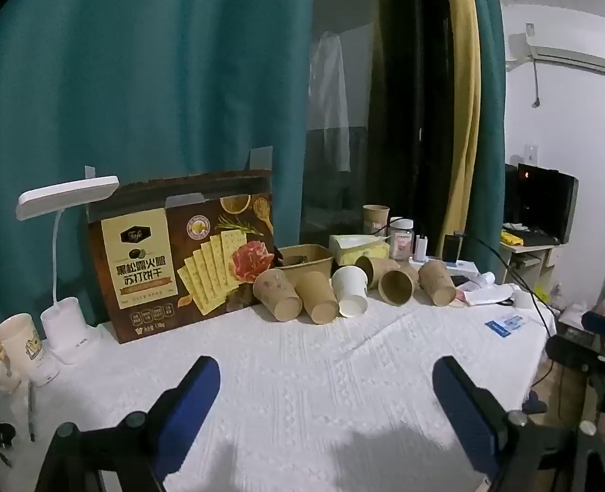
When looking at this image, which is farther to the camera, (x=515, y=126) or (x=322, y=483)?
(x=515, y=126)

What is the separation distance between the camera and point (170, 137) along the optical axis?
49.1 cm

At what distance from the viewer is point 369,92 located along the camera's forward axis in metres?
1.294

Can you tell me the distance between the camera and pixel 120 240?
380 millimetres

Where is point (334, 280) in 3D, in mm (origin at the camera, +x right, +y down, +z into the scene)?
(62, 66, 540)

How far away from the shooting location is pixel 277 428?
0.272 meters

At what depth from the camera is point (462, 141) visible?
3.108 ft

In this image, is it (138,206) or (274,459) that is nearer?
(274,459)

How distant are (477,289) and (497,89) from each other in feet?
3.140

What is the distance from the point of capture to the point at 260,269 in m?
0.541

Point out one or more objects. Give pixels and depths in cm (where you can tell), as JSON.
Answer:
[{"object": "cream mug", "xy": [14, 344]}, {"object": "teal curtain", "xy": [144, 81], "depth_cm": 41.1}]

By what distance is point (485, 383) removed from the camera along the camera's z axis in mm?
310

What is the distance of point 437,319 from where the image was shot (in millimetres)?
482

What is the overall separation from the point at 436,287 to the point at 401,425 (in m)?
0.321

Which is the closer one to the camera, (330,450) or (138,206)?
(330,450)

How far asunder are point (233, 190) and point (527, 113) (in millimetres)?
2275

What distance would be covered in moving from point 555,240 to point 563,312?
0.650m

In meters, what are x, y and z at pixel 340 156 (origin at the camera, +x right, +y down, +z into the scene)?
(0.197, -0.491, 1.489)
